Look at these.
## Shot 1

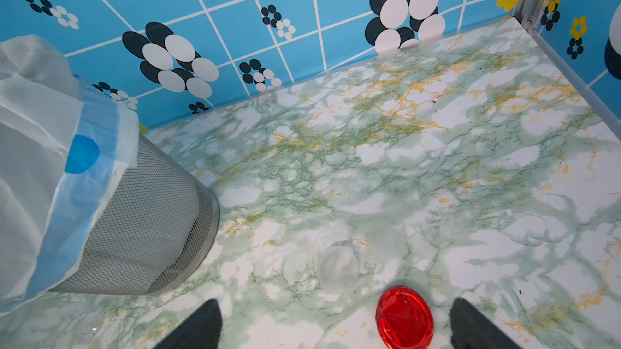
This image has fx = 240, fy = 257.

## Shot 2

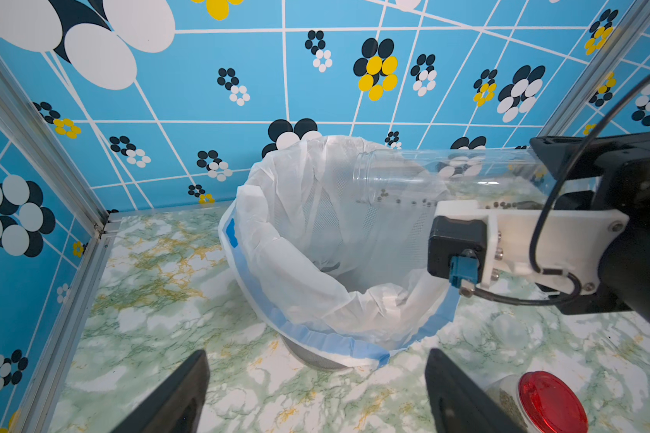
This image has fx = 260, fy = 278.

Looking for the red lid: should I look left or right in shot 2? Right
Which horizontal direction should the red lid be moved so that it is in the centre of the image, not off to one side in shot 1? Left
